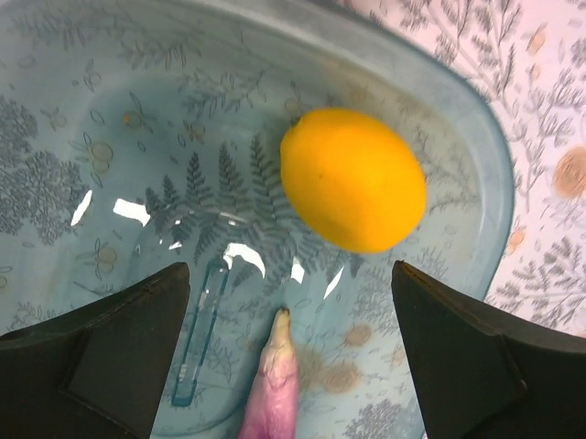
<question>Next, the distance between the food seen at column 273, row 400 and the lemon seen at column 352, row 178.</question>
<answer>0.154 meters</answer>
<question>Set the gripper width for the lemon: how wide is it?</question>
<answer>0.078 meters</answer>
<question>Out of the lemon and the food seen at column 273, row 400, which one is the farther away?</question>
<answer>the food</answer>
